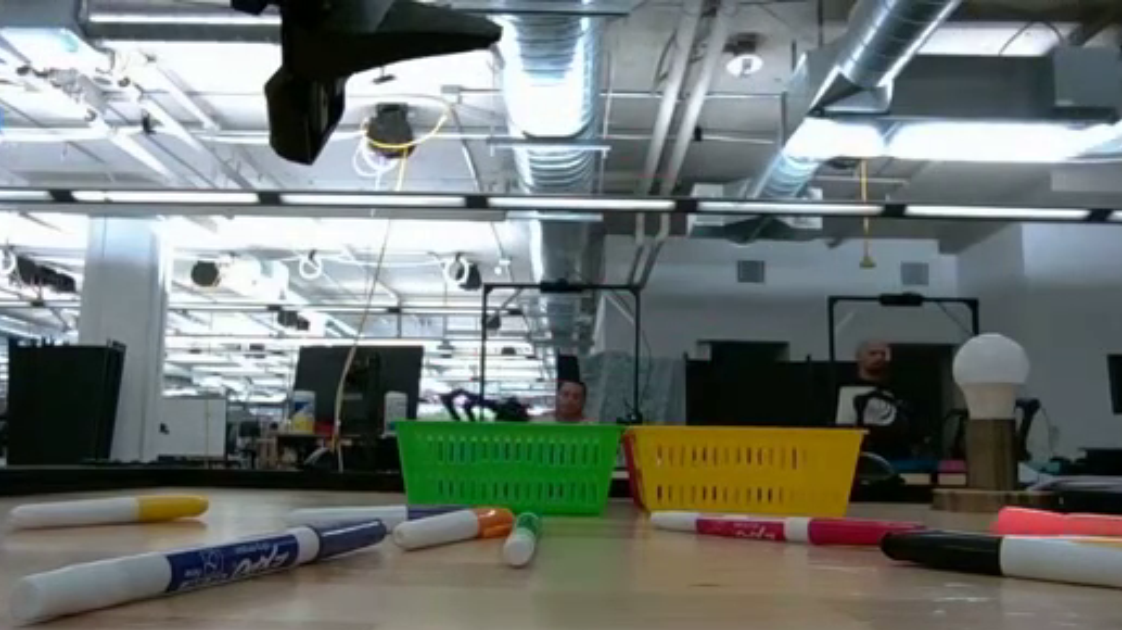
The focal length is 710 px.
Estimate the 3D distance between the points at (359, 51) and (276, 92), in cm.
4.2
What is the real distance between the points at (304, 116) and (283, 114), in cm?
1.0
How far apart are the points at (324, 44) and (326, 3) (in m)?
0.028
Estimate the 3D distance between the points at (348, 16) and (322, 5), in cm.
1.5
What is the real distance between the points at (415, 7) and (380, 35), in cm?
2.5
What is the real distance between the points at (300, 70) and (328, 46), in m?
0.026
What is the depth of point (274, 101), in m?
0.306
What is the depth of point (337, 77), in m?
0.302
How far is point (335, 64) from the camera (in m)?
0.292
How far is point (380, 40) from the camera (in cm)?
28.9
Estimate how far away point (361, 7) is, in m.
0.295
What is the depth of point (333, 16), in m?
0.288
